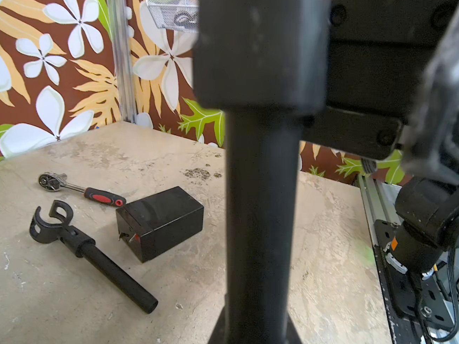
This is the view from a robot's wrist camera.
1. In the direction the gripper is pointing, how far off is the small black box at <160, 223>, in millimeters?
198 mm
2. Am I to the right of the small black box at <160, 223>, meaning I should slide left?
yes
3. The spare clip pole at <91, 256>, left or right of the fingertips, and how much, in millimeters?
196 mm to the left
4. Going 200 mm along the direction the fingers point: short of the spare clip pole at <91, 256> still?
no
